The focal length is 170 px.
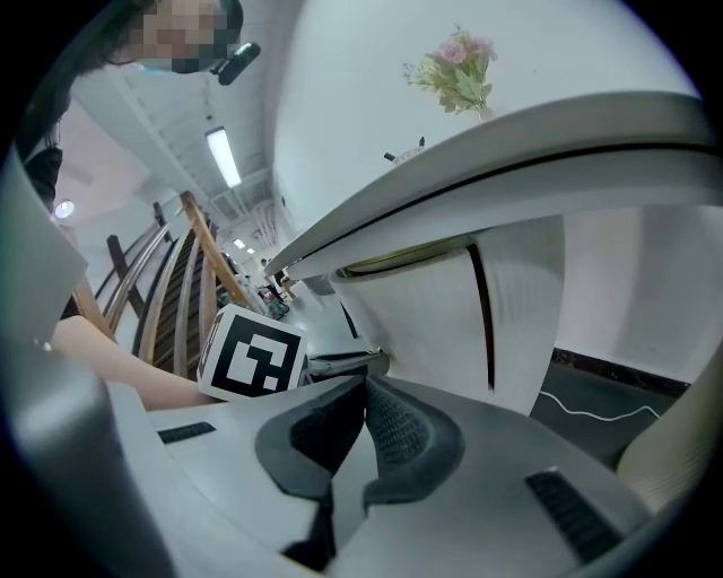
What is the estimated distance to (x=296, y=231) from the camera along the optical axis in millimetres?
3092

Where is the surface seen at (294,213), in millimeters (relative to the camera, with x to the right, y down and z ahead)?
(-1155, -1229, 2511)

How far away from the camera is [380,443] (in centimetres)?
7.8

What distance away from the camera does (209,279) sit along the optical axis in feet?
4.88

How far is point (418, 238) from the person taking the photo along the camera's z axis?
0.06 m

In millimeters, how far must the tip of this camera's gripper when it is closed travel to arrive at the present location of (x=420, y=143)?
488

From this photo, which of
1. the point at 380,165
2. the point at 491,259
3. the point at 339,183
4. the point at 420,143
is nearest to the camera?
the point at 491,259

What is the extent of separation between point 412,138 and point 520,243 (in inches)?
26.57

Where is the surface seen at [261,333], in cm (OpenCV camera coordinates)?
(-7.2, 3.0, 10.6)

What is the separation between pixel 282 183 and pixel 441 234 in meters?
2.85

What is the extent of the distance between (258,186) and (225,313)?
3703mm

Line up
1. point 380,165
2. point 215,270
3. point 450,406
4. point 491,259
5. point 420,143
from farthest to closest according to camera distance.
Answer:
point 215,270 → point 380,165 → point 420,143 → point 491,259 → point 450,406

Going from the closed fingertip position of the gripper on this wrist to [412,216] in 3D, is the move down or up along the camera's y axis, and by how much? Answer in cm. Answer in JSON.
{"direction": "up", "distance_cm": 7.9}

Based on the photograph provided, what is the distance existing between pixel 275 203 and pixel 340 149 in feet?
10.18

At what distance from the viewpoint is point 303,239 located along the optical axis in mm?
76

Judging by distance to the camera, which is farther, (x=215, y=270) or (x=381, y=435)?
(x=215, y=270)

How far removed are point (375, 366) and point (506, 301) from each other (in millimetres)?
152

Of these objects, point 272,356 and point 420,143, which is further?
point 420,143

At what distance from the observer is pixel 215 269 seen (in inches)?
67.60

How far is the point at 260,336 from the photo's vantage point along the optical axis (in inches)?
4.12

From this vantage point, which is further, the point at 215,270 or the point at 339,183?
the point at 215,270

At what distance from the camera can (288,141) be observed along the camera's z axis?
4.171ft

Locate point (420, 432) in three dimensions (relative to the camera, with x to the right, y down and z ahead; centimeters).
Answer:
(2.2, 5.7, 5.4)

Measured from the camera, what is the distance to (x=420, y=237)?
61 millimetres

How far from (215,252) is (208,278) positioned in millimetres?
452

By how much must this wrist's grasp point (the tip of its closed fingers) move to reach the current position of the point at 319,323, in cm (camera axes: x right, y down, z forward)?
(-57.3, 36.3, 195.4)

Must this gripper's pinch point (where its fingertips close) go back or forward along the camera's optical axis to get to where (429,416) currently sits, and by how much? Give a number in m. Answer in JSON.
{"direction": "back", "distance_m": 0.049}
